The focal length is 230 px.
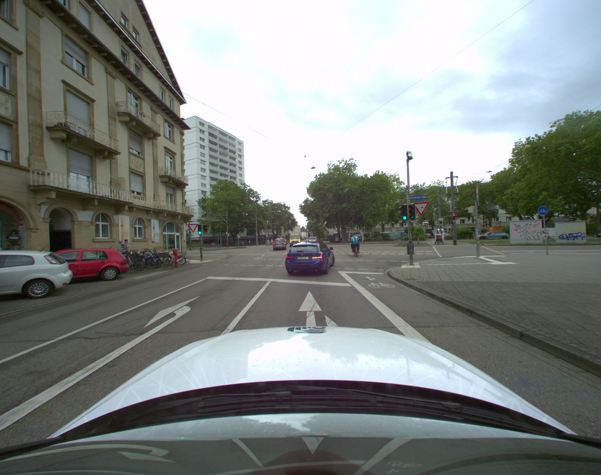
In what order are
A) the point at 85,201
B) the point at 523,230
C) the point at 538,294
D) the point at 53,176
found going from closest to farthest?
the point at 538,294 → the point at 53,176 → the point at 85,201 → the point at 523,230

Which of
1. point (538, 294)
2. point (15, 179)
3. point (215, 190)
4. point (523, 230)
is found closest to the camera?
point (538, 294)

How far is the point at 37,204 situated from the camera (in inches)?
506

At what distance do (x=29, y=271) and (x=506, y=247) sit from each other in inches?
1128

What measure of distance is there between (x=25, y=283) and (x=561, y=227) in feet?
107

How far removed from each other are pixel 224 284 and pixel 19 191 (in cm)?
1256

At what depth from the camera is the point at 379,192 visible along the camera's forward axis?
54.2 meters

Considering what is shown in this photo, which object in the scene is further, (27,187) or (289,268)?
(27,187)

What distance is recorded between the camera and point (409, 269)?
10110 millimetres

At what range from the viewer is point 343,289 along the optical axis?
7119 mm

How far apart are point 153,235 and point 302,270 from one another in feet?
62.2

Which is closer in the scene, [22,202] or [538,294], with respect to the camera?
[538,294]

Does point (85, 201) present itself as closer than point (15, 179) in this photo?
No

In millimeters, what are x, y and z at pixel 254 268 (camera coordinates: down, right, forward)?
(1711, -2561, 13052)

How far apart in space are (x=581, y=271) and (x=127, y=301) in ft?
45.4

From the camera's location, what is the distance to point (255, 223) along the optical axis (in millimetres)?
73336

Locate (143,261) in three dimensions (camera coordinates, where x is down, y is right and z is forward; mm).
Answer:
(1357, -8899, 13468)

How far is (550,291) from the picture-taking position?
17.2ft

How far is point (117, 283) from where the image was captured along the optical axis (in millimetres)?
10047

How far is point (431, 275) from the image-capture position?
8.18 m

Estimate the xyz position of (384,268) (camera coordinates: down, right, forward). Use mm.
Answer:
(1518, 4205, 11645)

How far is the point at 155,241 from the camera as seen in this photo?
22691mm

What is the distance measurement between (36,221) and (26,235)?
844 millimetres
